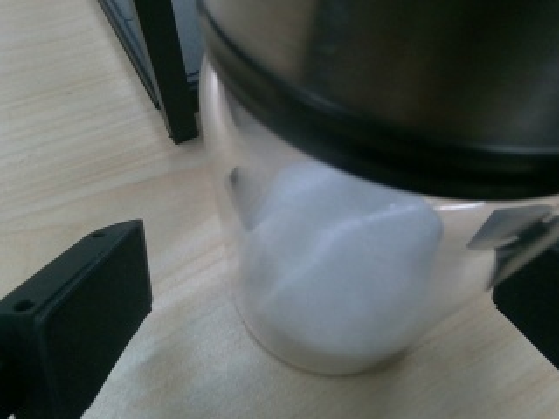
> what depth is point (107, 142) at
10.1 cm or so.
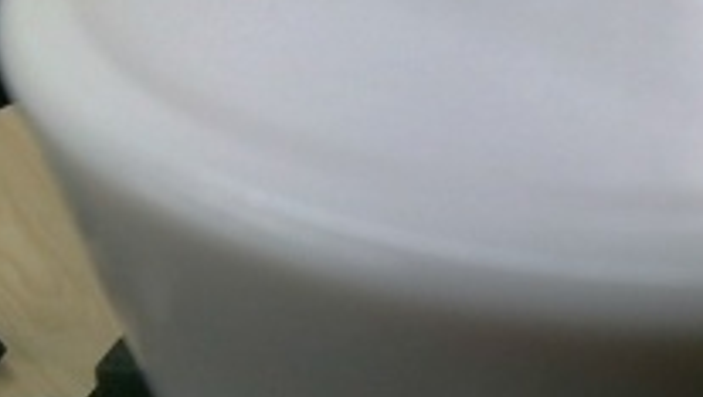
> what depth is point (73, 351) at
36.9 cm or so.
